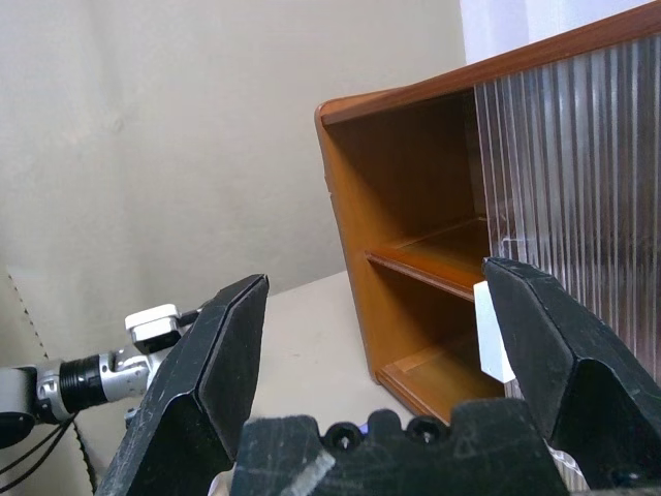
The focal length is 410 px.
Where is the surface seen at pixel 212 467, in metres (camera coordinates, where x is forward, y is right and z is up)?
(0.075, -0.021, -0.041)

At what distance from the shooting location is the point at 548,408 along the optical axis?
75 millimetres

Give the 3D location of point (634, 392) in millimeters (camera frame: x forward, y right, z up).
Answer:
(60, 47, -22)

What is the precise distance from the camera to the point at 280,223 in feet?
2.87

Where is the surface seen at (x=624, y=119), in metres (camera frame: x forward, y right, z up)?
(0.170, 0.128, 0.055)

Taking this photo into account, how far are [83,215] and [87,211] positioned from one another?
0.01 m

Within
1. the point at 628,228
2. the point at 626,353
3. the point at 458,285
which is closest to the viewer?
the point at 626,353

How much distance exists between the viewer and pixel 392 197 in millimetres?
443

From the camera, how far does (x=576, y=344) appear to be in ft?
0.22

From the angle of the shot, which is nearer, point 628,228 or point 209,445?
point 209,445

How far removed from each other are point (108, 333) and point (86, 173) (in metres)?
0.32

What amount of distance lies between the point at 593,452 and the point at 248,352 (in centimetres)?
6.8

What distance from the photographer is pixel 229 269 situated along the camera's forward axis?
862mm

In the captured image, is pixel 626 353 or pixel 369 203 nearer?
pixel 626 353

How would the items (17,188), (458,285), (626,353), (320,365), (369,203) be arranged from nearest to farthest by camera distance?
(626,353), (458,285), (369,203), (320,365), (17,188)

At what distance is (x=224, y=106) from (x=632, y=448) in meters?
0.84

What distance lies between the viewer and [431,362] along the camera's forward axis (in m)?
0.47

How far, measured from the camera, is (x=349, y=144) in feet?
1.35

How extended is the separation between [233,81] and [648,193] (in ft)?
2.51

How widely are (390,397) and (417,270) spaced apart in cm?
19.0

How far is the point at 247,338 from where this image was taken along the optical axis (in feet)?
0.30

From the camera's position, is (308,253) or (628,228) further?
(308,253)

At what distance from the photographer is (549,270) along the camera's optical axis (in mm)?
220
